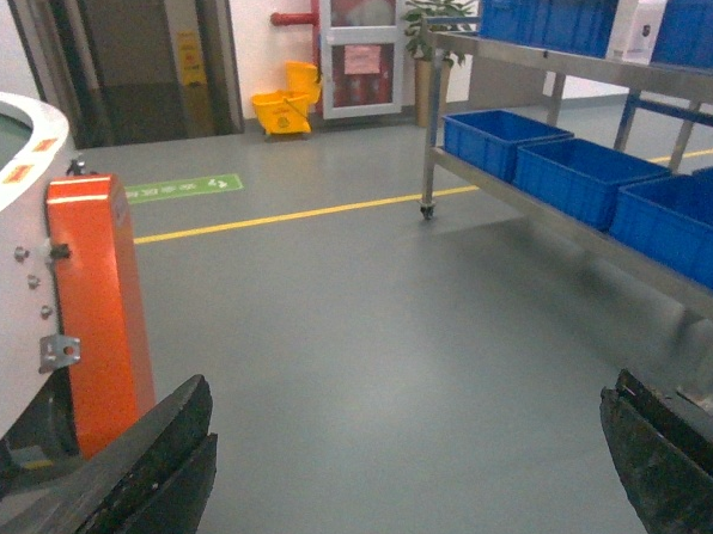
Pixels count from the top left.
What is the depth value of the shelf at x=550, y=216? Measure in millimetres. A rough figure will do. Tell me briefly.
1678 millimeters.
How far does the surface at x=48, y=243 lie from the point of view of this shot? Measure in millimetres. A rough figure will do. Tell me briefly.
Roughly 693 millimeters from the viewpoint.
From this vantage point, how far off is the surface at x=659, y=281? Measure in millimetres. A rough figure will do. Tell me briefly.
Somewhere near 1335 millimeters.
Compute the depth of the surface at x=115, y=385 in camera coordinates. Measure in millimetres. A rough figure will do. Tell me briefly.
Depth: 712 millimeters.
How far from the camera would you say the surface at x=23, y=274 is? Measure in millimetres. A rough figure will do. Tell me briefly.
Looks like 632 millimeters.
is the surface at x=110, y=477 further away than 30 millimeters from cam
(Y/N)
Y
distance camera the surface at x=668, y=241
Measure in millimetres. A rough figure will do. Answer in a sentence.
That's 1333 millimeters.
